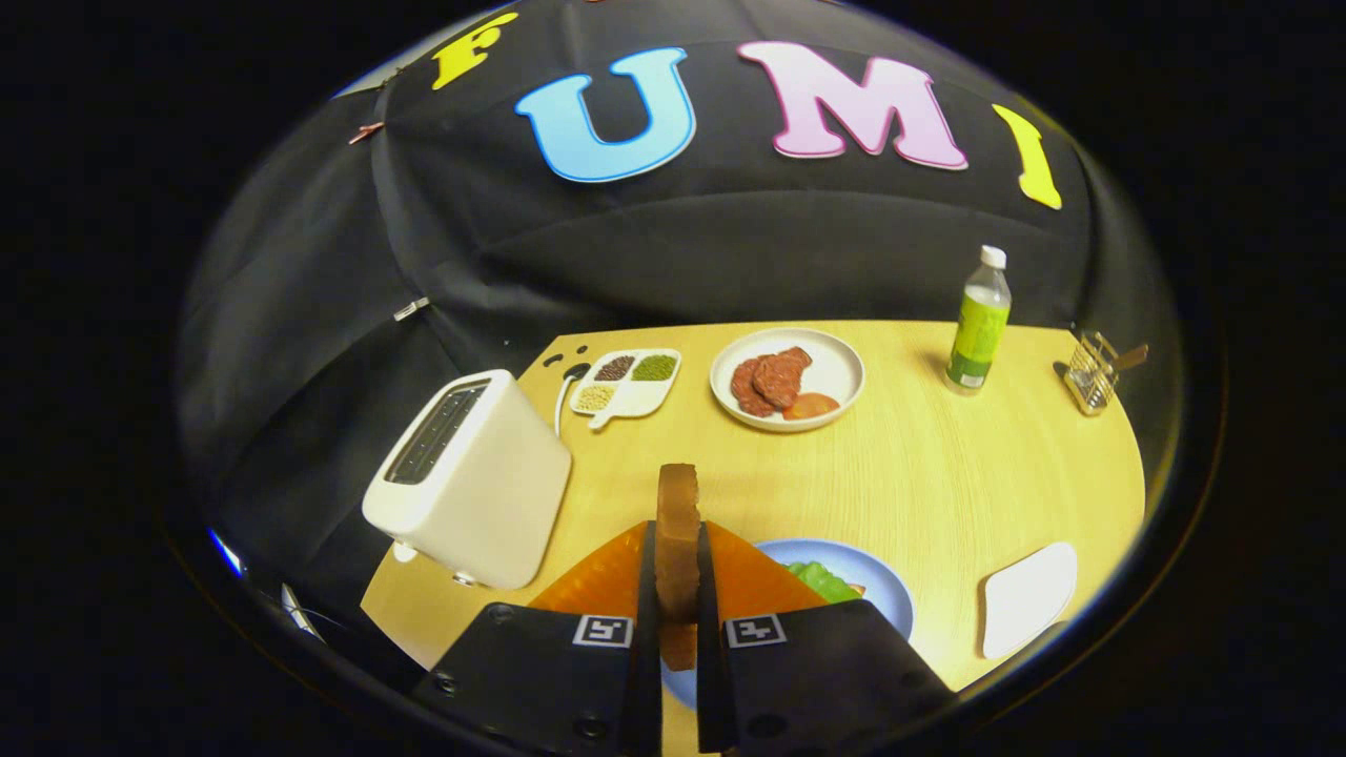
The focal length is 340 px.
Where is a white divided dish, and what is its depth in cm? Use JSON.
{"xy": [657, 394], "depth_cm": 45.4}
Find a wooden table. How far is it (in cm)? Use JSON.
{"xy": [946, 473], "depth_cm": 26.6}
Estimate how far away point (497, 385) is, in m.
0.274
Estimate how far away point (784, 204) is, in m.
0.449
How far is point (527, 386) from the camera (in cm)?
57.2
